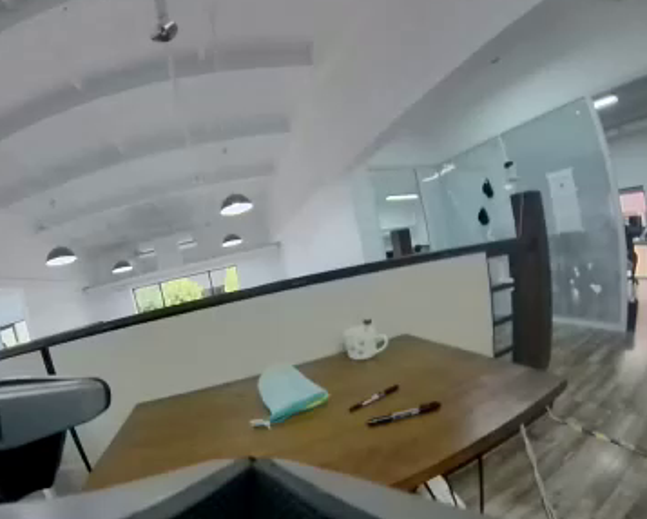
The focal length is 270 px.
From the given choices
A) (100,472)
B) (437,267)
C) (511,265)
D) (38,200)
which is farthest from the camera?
(38,200)

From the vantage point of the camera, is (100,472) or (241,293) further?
(241,293)

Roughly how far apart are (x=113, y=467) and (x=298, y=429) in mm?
396

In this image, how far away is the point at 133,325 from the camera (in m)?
0.688

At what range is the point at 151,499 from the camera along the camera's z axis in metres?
0.046

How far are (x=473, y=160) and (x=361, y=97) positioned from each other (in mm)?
2081

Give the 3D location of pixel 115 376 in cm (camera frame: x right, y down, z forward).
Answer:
(-64.7, 34.8, 63.9)

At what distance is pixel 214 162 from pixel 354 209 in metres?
2.637

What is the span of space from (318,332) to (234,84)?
3.762 m

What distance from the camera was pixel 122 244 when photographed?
432.3 cm

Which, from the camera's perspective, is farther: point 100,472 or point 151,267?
point 151,267

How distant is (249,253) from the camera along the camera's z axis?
5.343 m

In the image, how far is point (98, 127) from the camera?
9.187 ft

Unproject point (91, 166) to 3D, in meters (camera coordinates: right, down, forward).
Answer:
(-3.383, -1.635, 3.256)

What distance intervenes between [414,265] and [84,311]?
548.5cm

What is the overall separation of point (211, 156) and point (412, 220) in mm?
3464

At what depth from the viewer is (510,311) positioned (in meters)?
1.466

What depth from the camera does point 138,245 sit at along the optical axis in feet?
14.597

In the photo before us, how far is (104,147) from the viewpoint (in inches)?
123.45

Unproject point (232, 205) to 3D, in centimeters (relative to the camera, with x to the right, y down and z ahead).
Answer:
(-141.3, -89.6, 426.9)

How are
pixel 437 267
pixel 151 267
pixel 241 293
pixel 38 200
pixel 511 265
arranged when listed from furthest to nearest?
pixel 151 267, pixel 38 200, pixel 511 265, pixel 437 267, pixel 241 293

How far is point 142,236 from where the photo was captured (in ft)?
14.729

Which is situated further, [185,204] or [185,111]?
[185,204]
